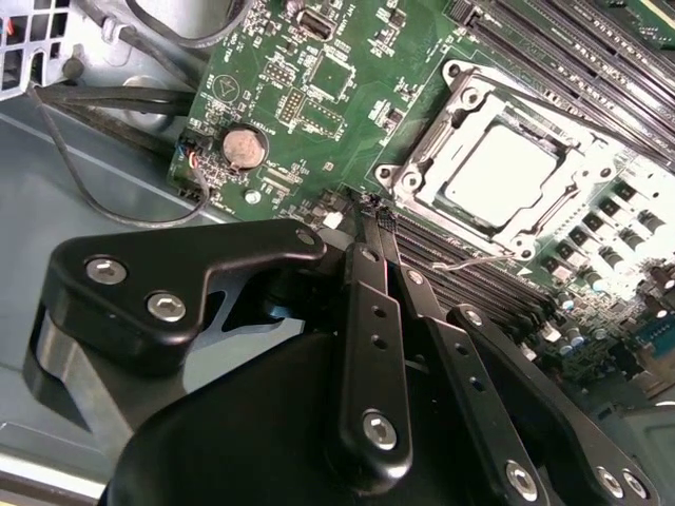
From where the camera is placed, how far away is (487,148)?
7.62 inches

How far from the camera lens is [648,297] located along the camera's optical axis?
0.803 feet

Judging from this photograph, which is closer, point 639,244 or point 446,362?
point 446,362

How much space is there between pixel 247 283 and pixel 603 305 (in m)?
0.235

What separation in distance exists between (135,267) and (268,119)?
0.453 feet

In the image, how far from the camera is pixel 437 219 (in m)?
0.221

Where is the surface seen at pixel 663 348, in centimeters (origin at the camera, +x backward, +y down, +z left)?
(-25.2, 6.0, -20.1)

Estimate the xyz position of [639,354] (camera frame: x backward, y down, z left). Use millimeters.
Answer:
(-263, 66, -193)

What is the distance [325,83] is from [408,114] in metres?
0.041

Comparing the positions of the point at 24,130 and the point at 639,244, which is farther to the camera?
the point at 639,244

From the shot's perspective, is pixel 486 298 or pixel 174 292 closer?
pixel 174 292

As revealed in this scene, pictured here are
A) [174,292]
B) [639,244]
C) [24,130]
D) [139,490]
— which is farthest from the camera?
[639,244]

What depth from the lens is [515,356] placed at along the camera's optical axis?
0.107 meters

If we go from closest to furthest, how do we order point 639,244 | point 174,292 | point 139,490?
point 139,490 < point 174,292 < point 639,244

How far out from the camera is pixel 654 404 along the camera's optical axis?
245 mm

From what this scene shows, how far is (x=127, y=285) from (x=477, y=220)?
0.608ft

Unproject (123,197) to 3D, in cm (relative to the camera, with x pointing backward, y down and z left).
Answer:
(-20.3, -2.6, 10.4)

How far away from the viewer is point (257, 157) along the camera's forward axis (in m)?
0.203

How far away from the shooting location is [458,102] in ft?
0.607

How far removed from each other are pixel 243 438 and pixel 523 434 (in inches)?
2.66

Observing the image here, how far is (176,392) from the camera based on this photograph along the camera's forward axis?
71 millimetres

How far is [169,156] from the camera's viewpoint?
226 mm

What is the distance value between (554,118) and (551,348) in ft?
0.501
